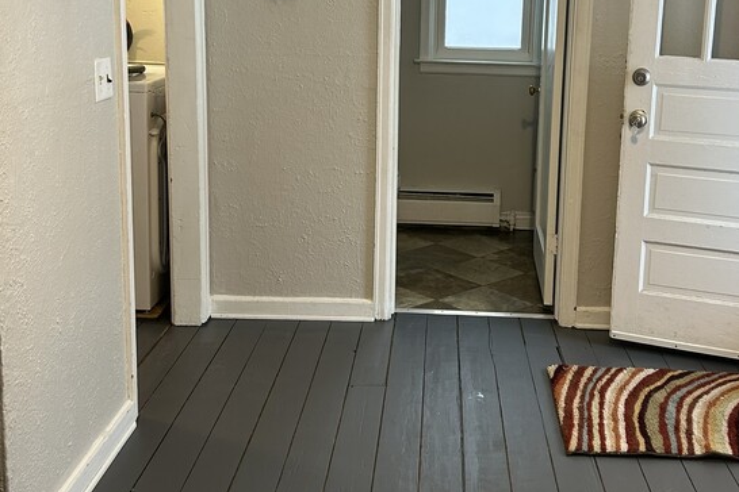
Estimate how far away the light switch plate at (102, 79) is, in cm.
228.7
